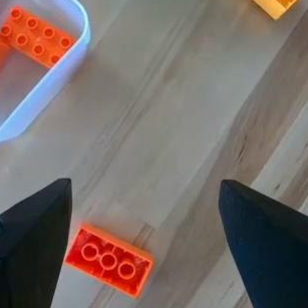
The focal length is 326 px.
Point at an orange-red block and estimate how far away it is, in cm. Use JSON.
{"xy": [107, 259], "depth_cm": 25.9}
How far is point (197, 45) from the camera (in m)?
0.282
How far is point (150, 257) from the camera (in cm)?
25.8
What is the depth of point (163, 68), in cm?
28.2
